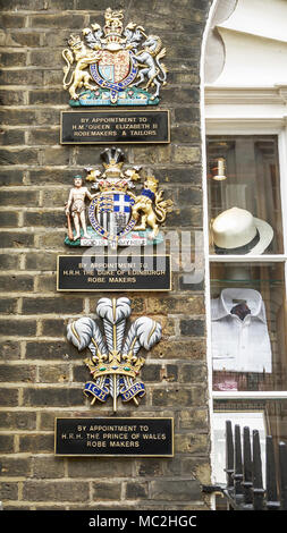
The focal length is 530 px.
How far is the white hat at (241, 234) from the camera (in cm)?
312.7
